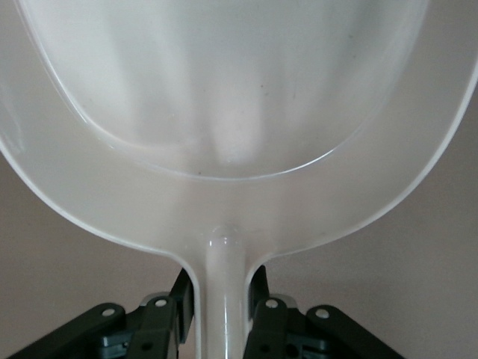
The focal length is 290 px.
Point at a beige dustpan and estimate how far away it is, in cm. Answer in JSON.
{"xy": [224, 113], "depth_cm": 16.8}
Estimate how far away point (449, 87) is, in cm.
12.1
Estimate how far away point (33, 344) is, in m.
0.093
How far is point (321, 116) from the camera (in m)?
0.165
